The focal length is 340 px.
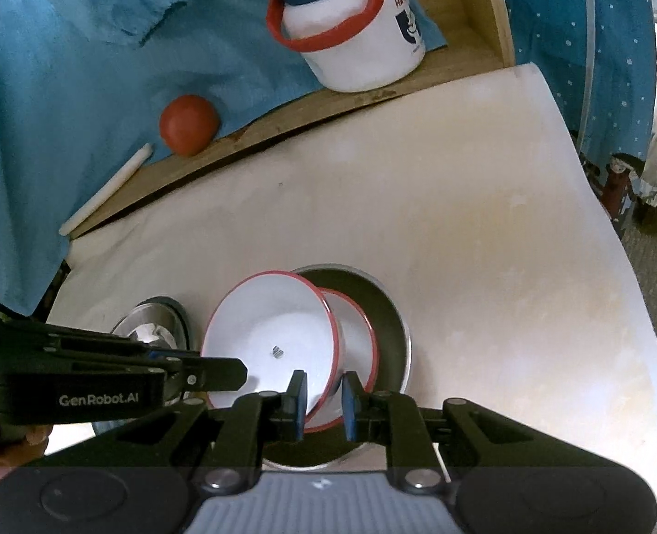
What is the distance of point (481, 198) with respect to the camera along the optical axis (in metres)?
0.248

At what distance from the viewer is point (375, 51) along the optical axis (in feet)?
0.772

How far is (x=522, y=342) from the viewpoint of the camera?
0.183 m

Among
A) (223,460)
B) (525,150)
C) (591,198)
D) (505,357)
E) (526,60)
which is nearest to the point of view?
(223,460)

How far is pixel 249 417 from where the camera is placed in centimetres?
7.7

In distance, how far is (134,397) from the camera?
10.6 cm

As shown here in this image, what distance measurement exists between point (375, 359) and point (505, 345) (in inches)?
3.73

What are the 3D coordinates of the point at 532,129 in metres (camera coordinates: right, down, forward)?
(0.163, -0.114, 0.226)

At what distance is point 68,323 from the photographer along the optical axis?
0.424 metres

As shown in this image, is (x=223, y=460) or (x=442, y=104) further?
(x=442, y=104)

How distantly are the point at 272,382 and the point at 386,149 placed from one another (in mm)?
237

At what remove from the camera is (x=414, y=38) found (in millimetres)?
240

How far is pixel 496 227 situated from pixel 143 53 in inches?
15.00

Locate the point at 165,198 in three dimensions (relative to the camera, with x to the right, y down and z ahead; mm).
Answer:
(-227, -99, 438)

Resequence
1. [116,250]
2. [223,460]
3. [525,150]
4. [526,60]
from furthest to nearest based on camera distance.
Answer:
[116,250]
[526,60]
[525,150]
[223,460]

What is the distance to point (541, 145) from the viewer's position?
230 mm

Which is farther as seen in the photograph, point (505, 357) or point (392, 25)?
point (392, 25)

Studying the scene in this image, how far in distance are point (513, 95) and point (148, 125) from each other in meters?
0.430

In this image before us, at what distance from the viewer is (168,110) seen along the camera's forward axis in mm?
323

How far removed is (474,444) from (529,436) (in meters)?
0.015

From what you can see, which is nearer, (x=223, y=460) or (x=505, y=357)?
(x=223, y=460)

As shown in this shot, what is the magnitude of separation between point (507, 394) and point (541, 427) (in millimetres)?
30

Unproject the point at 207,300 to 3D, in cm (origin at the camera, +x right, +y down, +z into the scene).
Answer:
(-11.6, 3.1, 31.6)
